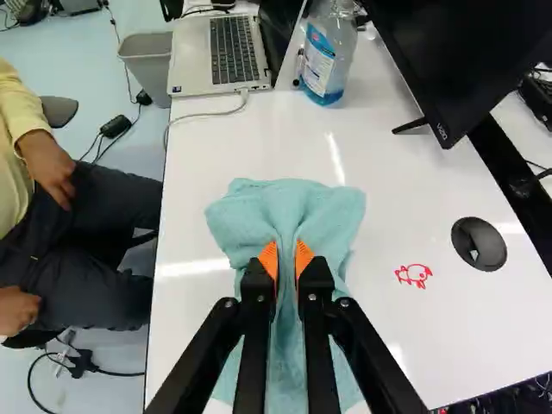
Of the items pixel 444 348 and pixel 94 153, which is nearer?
pixel 444 348

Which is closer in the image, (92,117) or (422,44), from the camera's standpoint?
(422,44)

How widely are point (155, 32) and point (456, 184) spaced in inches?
69.91

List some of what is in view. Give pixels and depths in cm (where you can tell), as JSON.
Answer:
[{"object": "round black disc", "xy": [478, 244], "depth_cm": 32.2}, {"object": "tabletop", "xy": [251, 142], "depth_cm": 39.4}, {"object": "open laptop", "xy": [231, 50], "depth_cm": 49.1}, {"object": "pale green-blue towel", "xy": [285, 204]}, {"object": "spray bottle", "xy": [327, 52], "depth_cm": 35.3}, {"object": "monitor", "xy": [456, 61], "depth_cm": 30.3}]

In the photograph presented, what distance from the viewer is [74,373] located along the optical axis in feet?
2.770

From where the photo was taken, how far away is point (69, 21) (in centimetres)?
200.6

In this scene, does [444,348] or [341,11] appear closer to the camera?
[444,348]

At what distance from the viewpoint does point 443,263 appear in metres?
0.309

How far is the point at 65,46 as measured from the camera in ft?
5.985

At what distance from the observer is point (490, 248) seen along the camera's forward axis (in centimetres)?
32.0

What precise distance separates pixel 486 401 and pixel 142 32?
2025mm

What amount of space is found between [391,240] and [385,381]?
0.888 ft

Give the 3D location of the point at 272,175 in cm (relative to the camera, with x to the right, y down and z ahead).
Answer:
(-2.0, -7.1, 36.6)

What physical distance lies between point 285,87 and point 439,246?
17.17 inches

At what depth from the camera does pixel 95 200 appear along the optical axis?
21.08 inches

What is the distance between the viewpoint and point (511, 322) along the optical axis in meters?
0.278

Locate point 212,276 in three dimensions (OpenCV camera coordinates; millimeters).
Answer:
(-102, 87, 293)

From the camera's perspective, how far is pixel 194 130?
0.403 metres
